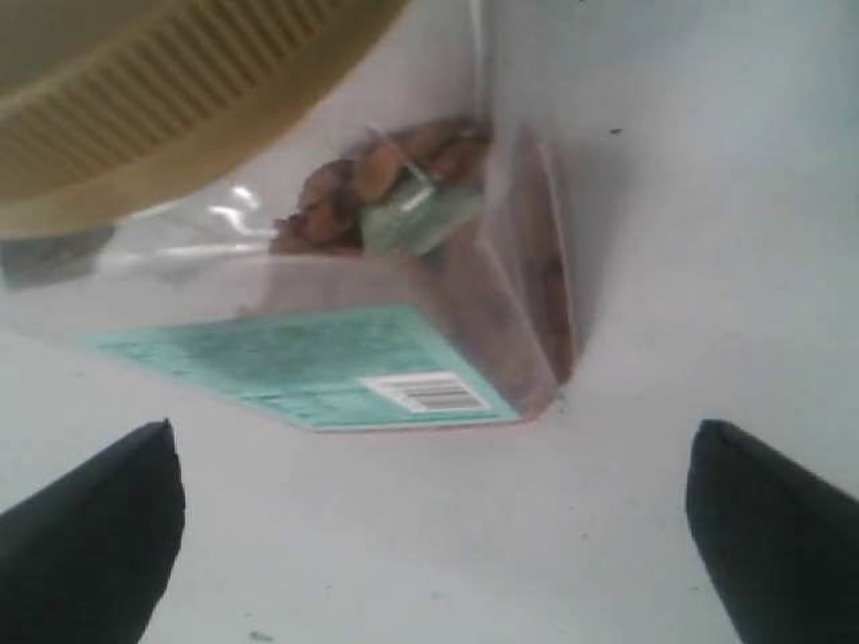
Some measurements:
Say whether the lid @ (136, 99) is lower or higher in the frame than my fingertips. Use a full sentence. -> In the frame, the lid @ (136, 99) appears higher than the fingertips.
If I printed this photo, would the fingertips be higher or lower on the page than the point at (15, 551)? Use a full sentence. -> In the photo, the fingertips appear higher than the point at (15, 551).
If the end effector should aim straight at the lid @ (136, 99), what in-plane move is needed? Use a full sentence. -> The sideways and vertical offset from the gripper's axis to the lid @ (136, 99) is 30 millimetres to the left and 67 millimetres up.
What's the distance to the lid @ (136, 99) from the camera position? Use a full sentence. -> The z-distance from the camera to the lid @ (136, 99) is 64 millimetres.
